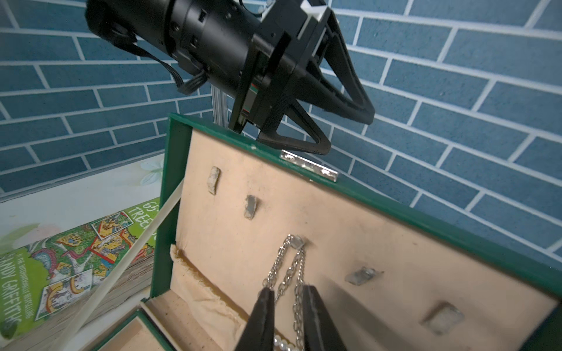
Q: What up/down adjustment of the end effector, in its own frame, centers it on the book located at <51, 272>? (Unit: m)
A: 0.094 meters down
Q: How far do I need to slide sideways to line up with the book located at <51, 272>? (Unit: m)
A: 0.260 meters to the left
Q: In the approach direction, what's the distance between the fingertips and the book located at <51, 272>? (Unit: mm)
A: 89 millimeters
